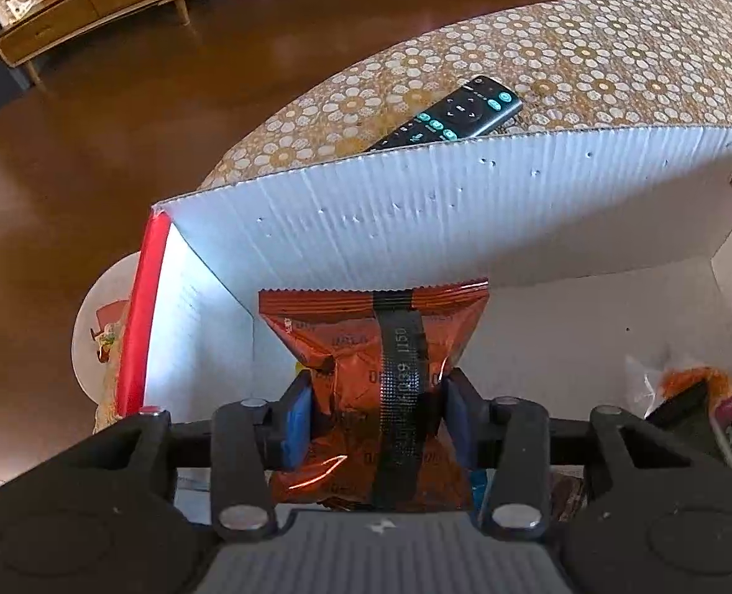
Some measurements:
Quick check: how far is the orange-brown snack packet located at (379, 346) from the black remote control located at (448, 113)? 20.0 centimetres.
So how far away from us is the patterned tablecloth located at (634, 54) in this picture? 30.2 centimetres.
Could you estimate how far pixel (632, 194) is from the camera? 17.1 centimetres.
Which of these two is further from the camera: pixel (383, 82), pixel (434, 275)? Pixel (383, 82).
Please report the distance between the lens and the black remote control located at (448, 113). 27.8 centimetres.
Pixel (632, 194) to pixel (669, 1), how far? 36.7 centimetres.
